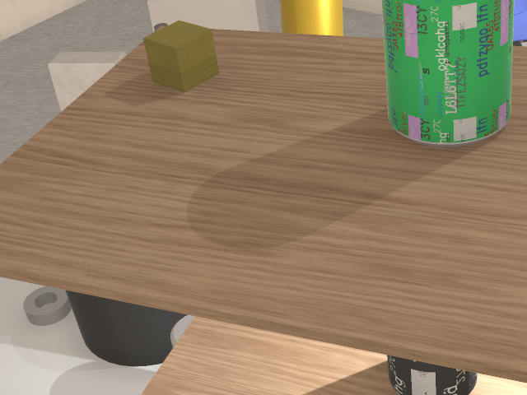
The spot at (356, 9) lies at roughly 410.1 centimetres from the camera.
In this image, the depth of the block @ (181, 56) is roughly 55.2 centimetres.
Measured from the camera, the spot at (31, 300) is 120.8 centimetres away.
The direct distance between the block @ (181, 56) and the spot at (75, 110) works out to 7.6 centimetres.
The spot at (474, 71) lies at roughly 44.2 centimetres from the camera.
